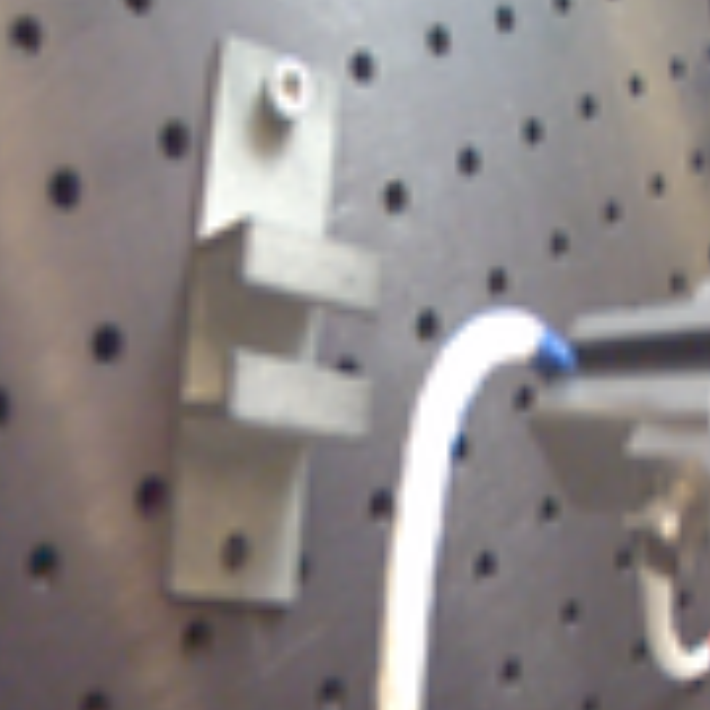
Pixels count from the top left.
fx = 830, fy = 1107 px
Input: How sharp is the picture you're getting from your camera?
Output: The picture is rather blurry, with soft edges throughout.
Input: Is the fixture @ (272, 335) farther from the camera than pixel (516, 153)? Return a boolean.
Output: false
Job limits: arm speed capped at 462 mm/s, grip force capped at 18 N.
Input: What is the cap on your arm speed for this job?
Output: Your arm speed is capped at 462 mm/s.
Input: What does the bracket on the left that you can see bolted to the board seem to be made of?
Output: It seems to be made of bare, silvery-grey metal.
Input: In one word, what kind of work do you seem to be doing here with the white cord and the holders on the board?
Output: Routing
